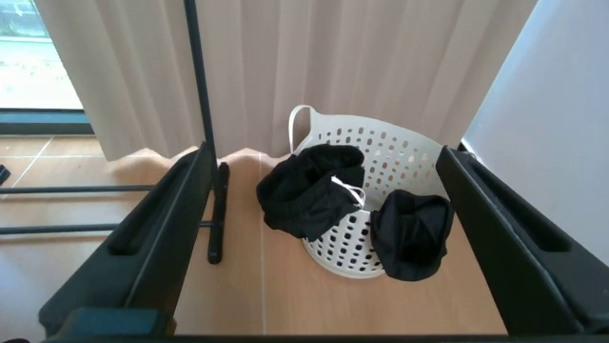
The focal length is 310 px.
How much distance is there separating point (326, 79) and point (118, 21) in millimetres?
617

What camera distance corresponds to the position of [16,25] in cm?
104.9

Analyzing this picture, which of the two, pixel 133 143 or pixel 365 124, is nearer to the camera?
pixel 365 124

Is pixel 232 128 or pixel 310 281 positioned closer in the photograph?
pixel 310 281

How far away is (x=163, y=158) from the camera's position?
1197mm

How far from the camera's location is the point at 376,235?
0.647 meters

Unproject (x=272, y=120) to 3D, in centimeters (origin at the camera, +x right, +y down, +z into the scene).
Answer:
(-10.8, -17.6, 109.6)

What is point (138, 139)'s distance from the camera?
1.133 meters

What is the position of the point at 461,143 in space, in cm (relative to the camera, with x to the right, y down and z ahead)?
(66.5, -11.4, 130.5)

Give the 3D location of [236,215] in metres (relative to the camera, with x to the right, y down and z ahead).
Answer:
(-0.221, 0.150, 1.029)

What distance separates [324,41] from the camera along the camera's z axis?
936mm

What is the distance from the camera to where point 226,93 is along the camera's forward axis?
1028 millimetres

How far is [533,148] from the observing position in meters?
0.978

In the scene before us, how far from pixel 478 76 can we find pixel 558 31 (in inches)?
9.45

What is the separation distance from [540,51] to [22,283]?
1.607 m

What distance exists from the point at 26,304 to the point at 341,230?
808 millimetres

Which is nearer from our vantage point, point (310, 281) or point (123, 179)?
point (310, 281)

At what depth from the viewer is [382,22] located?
91.6 cm

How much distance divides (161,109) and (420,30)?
0.867 meters

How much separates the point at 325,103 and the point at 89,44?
2.390 feet

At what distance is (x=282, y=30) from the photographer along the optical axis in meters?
0.897
